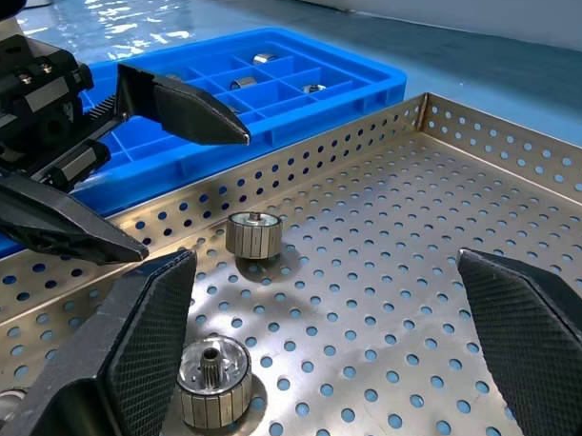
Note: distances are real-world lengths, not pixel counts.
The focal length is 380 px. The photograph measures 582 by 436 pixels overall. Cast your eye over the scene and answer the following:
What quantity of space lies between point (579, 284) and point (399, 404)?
0.478 feet

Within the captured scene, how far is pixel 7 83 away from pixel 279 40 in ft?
1.289

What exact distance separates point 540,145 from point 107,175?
31.8 cm

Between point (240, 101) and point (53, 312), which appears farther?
point (240, 101)

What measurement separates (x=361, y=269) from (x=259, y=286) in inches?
2.60

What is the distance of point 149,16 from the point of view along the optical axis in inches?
32.21

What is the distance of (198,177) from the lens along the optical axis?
10.20 inches

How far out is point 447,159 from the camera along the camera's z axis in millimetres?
347

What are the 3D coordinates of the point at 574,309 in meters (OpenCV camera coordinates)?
(0.051, 0.017, 0.068)

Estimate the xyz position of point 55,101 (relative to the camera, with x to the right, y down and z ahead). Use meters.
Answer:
(-0.101, -0.050, 0.157)

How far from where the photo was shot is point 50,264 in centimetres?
21.5

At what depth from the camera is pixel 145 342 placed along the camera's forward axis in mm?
68

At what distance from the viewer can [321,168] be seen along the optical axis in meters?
0.326

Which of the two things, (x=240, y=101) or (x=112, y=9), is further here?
(x=112, y=9)

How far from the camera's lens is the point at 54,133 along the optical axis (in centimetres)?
16.5

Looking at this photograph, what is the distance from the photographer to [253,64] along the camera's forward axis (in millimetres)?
467

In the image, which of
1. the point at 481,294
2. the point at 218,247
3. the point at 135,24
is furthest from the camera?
the point at 135,24

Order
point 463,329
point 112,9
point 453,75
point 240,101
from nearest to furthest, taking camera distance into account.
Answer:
point 463,329
point 240,101
point 453,75
point 112,9

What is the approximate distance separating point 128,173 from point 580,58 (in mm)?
620

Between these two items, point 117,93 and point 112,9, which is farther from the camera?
point 112,9

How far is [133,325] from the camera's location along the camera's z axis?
65 mm

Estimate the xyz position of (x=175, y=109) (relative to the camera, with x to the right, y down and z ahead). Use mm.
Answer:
(-56, -53, 182)

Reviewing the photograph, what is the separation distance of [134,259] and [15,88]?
8.2 centimetres
